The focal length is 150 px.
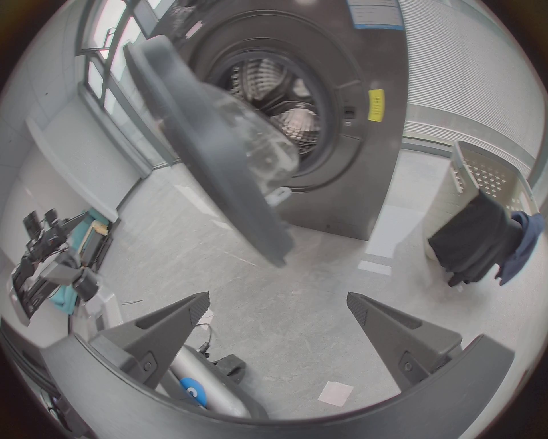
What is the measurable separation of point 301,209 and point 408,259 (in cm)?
44.7

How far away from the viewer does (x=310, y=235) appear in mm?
622

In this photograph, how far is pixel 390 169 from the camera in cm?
24.8

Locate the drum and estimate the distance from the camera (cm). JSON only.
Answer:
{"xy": [274, 96], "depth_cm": 48.2}

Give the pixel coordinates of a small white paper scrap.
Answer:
[335, 394]

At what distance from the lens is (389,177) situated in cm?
26.4

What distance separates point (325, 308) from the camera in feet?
1.456

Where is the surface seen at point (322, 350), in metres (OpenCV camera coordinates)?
(0.154, 0.420, 0.368)

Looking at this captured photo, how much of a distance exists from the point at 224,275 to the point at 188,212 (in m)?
0.690

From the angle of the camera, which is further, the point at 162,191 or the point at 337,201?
the point at 162,191

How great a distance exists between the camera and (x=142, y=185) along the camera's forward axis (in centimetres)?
253.3

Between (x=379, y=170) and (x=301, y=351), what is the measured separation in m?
0.566

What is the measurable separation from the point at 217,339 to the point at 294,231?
22.56 inches

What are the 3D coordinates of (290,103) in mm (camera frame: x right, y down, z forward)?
(64, -448, 485)

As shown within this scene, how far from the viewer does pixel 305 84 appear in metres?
0.196

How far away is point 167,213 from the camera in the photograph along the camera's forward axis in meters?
1.229

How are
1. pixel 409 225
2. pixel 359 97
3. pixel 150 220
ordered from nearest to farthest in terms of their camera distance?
pixel 359 97
pixel 409 225
pixel 150 220

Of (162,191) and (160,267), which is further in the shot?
(162,191)

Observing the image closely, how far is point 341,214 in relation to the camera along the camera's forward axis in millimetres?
446
